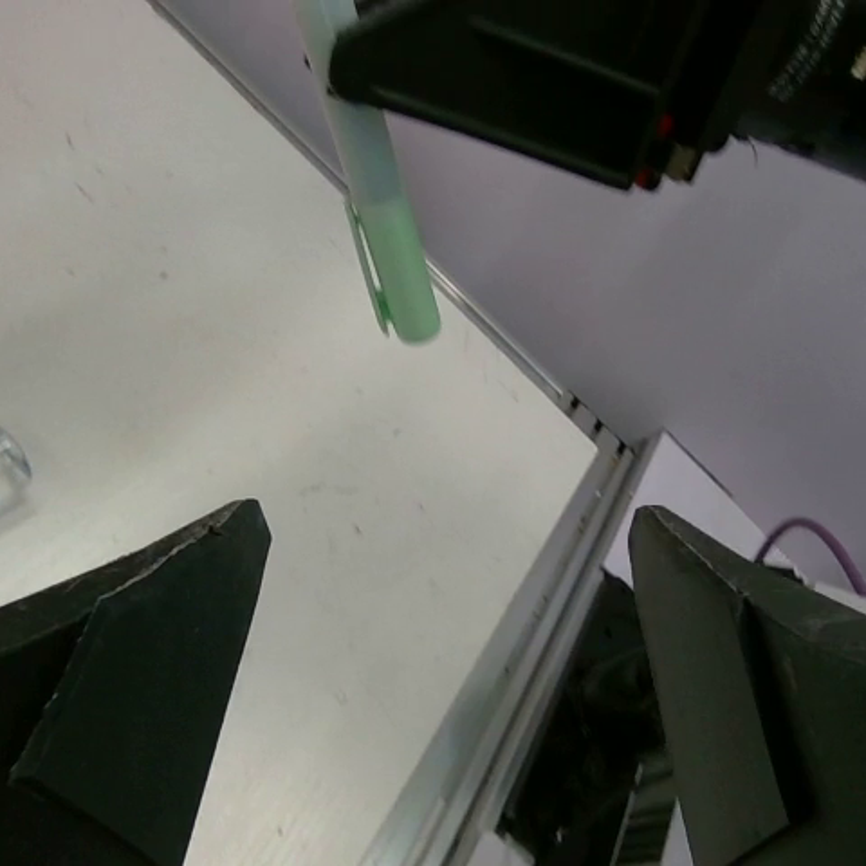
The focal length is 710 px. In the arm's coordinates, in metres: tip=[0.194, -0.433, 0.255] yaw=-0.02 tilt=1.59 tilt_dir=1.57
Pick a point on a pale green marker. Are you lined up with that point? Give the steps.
Pale green marker: pixel (381, 217)
Going straight down, the gripper lands at: (144, 778)
Error right in the image ≈ -0.027 m (measured parallel to the ground, though from here the point appears right of the landing spot)
Error up in the image ≈ 0.085 m
Image right, in the arm's axes = (cos(yaw), sin(yaw)) = (cos(-0.02), sin(-0.02)) = (1.000, -0.020)
Image up, in the arm's axes = (-sin(yaw), cos(yaw)) = (0.020, 1.000)
Move = error right * image right + error up * image up = -0.027 * (1.000, -0.020) + 0.085 * (0.020, 1.000) = (-0.025, 0.086) m
Target = tip + move = (0.194, -0.433) + (-0.025, 0.086) = (0.169, -0.347) m
Length of the move = sqrt((-0.025)^2 + 0.086^2) = 0.090 m
Lined up (within 0.02 m)? 0.090 >= 0.02, so no
